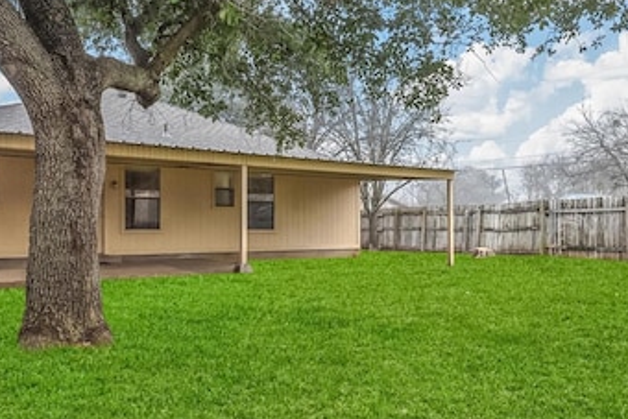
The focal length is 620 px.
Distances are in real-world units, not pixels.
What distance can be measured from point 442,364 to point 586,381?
0.93 metres

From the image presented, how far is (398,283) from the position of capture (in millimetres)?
9098

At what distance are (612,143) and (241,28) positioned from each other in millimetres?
21678

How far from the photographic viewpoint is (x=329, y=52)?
7850 millimetres

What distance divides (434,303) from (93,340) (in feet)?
12.7

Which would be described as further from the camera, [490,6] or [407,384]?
[490,6]

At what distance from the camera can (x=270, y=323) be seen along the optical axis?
5.96 metres

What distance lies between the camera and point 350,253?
49.8 ft

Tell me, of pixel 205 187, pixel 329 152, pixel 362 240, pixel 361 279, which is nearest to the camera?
pixel 361 279

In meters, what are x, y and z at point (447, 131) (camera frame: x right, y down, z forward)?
(5.07, -2.93, 24.07)

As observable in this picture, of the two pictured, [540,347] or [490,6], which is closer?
[540,347]

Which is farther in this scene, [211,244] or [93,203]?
[211,244]

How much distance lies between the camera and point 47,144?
4954 mm

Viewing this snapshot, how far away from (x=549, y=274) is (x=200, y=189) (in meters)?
6.80

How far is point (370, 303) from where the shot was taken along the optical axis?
719 centimetres

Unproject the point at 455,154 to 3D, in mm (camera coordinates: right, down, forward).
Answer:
(5639, -2202, 25339)

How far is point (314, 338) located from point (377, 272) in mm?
5495

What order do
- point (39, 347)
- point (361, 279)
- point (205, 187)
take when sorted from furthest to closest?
point (205, 187) → point (361, 279) → point (39, 347)

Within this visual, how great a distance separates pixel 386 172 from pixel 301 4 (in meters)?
5.51

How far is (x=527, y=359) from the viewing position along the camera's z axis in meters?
4.63

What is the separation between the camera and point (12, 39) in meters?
4.83

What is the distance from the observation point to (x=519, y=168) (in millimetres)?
45722

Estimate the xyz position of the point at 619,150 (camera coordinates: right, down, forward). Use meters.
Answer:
(11.84, -2.27, 24.81)
